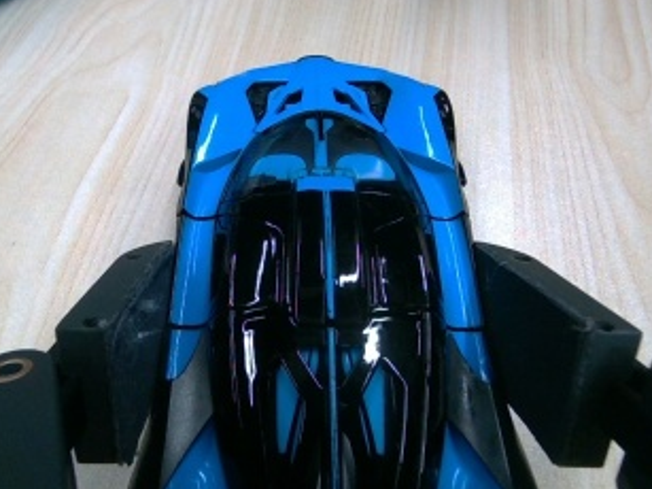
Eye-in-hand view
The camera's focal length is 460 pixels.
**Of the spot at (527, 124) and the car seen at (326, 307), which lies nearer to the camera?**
The car seen at (326, 307).

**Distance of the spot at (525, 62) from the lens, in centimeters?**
16.3 cm.

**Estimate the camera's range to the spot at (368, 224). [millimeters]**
81 mm.

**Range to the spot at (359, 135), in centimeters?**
9.9 cm.

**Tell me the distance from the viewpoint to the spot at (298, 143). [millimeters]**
96 mm.

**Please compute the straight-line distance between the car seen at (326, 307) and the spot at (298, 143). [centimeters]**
3.9 cm.

